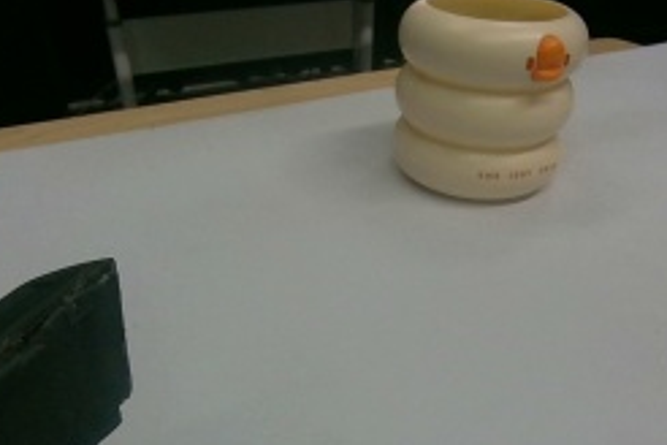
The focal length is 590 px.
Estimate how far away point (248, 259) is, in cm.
28.8
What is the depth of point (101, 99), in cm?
164.2
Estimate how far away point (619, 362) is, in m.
0.239
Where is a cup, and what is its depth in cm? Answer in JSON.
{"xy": [489, 71], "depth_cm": 29.4}
